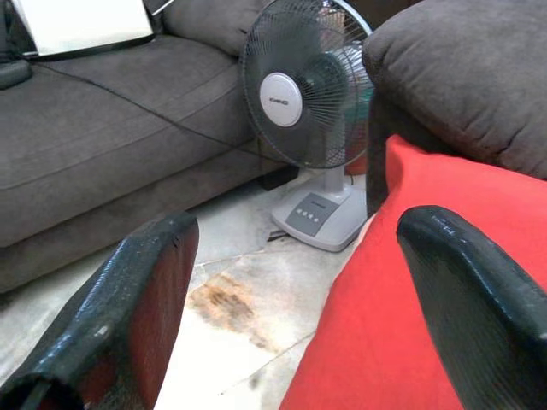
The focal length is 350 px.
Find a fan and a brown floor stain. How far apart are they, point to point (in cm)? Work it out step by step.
Fan: pixel (306, 83), depth ≈ 60.6 cm
Brown floor stain: pixel (223, 301), depth ≈ 77.0 cm
Gap in the image plane ≈ 46.1 cm
Depth gap = 77.0 - 60.6 = 16.4 cm
Straight-line distance = √(gap in the image plane² + depth gap²) = √(46.1² + 16.4²) = 48.9 cm
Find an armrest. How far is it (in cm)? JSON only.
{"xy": [107, 318], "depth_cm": 5.7}
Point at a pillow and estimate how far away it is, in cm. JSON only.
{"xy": [462, 63], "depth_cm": 35.5}
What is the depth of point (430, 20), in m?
0.387
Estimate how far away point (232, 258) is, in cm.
86.1
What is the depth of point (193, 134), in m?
0.760
